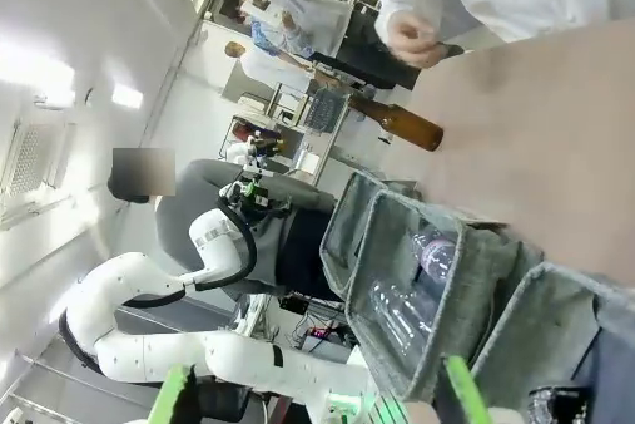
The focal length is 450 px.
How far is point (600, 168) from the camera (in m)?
0.405
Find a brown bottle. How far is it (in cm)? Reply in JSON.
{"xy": [396, 119], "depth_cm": 80.9}
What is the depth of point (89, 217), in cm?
447.6
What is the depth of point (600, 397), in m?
0.309
